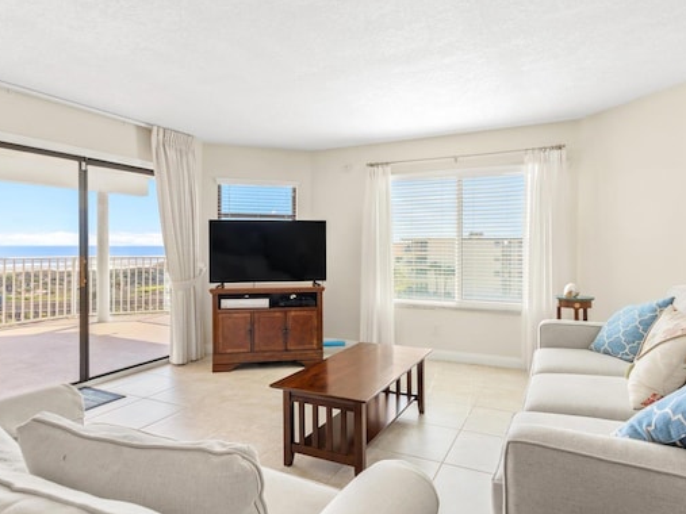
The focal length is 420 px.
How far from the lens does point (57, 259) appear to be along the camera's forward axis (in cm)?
399

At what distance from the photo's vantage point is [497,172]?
4.48 m

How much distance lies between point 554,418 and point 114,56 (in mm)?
3213

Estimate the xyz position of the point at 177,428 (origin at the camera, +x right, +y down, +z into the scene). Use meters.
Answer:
(-1.16, 1.21, 2.99)

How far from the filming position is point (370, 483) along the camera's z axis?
103 centimetres

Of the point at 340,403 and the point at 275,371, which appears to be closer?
the point at 340,403

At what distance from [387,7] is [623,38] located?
4.84 feet

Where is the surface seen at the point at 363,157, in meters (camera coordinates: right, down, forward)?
(0.25, -1.20, 5.14)

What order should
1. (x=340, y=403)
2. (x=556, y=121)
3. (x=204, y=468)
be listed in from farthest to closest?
(x=556, y=121), (x=340, y=403), (x=204, y=468)

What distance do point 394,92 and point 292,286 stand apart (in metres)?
2.39

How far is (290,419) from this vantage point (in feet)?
7.93

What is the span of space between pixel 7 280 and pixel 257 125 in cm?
263

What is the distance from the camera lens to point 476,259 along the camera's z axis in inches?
182

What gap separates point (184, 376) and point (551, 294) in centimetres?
369

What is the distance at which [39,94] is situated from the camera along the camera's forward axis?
3.36m

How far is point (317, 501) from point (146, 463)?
0.65 meters

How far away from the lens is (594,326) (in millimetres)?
3068

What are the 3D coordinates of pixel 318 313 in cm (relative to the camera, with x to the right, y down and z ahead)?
(-26, 61, 462)

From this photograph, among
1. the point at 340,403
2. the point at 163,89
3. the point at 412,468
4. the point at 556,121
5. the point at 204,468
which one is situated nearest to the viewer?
the point at 204,468

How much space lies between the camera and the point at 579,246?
13.6 feet

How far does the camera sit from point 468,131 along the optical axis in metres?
4.51

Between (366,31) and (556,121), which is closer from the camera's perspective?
(366,31)

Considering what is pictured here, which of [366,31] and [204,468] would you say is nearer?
[204,468]
